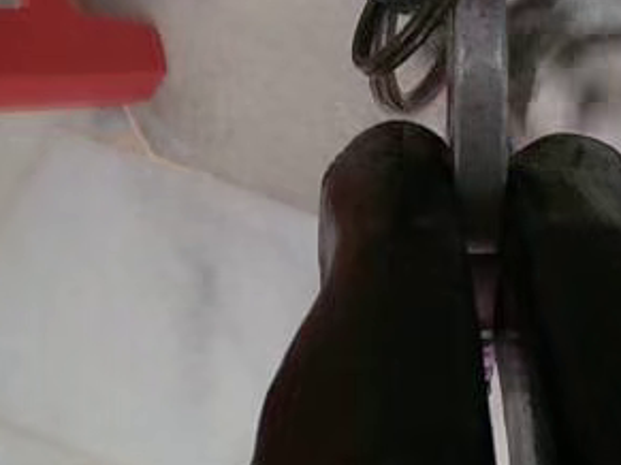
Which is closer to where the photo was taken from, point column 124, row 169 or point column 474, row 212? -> point column 474, row 212
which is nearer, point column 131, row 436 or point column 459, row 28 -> point column 459, row 28
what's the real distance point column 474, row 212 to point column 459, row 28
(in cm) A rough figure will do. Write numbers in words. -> two centimetres
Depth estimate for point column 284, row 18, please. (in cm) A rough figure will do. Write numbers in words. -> sixty-seven centimetres
